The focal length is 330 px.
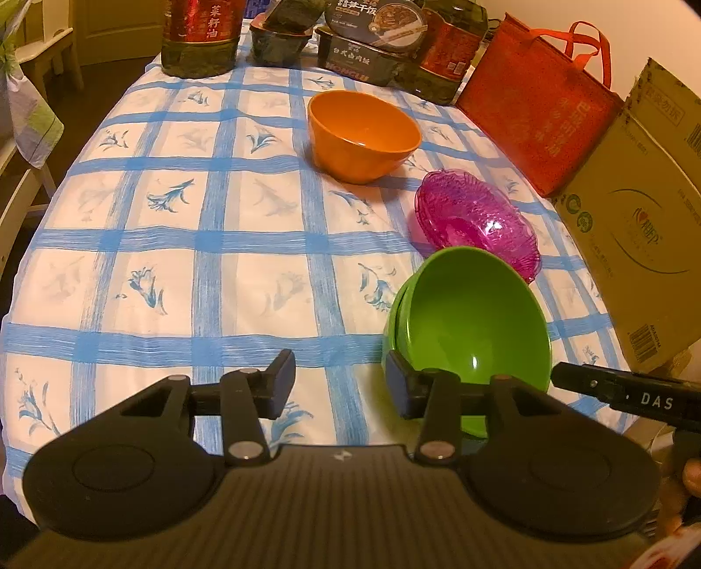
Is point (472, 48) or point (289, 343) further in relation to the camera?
point (472, 48)

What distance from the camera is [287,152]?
1.317 feet

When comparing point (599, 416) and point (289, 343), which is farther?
point (599, 416)

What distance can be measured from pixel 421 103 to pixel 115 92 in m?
1.479

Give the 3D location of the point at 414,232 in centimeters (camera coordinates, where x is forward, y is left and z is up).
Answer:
(39.0, -8.9, 5.6)

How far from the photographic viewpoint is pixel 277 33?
48.6 centimetres

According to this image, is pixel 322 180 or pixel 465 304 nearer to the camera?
pixel 465 304

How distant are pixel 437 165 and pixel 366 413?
40.8 cm

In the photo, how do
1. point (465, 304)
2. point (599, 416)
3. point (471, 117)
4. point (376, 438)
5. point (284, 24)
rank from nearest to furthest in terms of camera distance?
point (376, 438)
point (465, 304)
point (599, 416)
point (284, 24)
point (471, 117)

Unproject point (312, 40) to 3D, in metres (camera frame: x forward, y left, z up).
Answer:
(0.652, 0.073, 0.588)

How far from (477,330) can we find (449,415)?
0.222 metres

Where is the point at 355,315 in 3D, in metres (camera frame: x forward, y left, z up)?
(0.309, -0.013, -0.036)

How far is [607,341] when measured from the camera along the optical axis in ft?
1.277

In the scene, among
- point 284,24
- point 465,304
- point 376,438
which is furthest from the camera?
point 284,24

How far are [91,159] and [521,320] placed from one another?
20.95 inches

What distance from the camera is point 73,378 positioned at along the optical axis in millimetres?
193

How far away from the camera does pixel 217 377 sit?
24.2cm

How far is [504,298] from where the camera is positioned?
0.855ft

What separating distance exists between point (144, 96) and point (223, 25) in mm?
187

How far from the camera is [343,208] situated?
36.9 centimetres

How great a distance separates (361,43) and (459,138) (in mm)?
282

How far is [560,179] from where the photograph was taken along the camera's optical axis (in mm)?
531

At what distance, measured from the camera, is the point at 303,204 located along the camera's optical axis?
1.192ft
